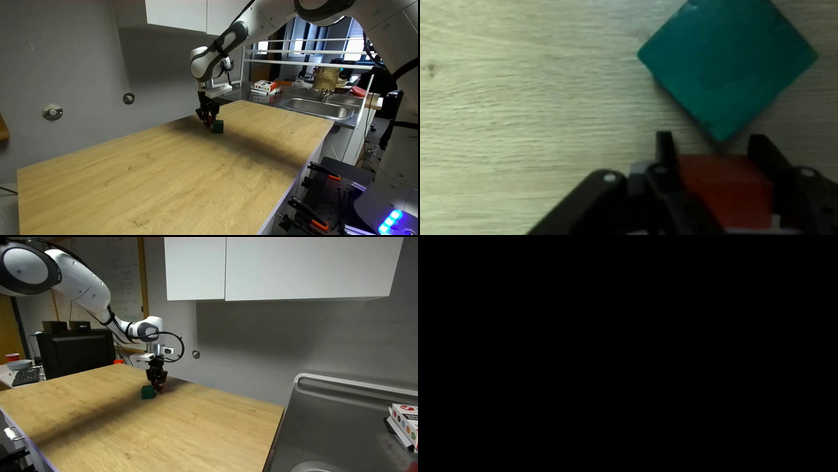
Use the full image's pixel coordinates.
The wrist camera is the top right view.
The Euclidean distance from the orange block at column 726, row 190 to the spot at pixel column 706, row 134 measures 2 in.
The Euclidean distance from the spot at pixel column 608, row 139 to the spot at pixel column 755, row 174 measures 3 in.
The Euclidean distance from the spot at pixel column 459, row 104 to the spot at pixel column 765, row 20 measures 7 in.
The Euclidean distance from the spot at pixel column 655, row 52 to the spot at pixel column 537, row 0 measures 4 in.
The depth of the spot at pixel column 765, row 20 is 5 in.
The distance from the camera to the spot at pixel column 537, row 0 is 7 in.
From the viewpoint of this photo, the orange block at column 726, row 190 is 5 in away.
